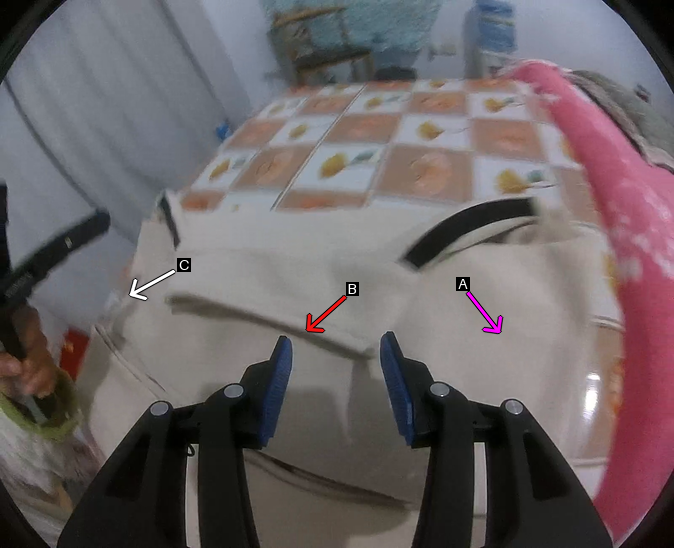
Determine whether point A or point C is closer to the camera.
Point A
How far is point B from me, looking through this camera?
15.9 cm
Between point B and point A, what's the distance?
11.7 cm
